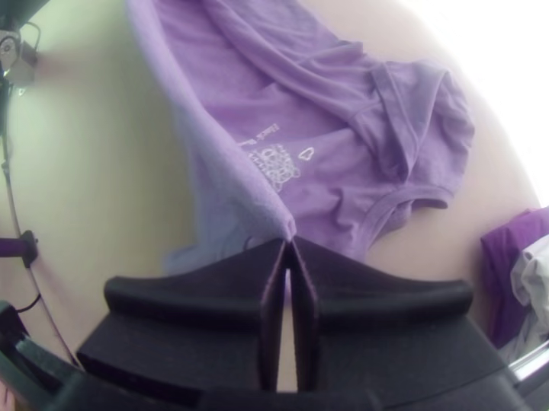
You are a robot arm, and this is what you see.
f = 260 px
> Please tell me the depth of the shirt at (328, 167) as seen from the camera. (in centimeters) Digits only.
23.9
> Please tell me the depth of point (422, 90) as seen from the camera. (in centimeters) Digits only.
24.2
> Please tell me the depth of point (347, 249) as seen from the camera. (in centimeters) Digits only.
23.1
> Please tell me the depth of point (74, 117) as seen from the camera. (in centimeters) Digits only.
28.3
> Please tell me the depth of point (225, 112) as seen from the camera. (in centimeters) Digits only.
25.0
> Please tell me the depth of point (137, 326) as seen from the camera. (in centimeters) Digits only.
4.2
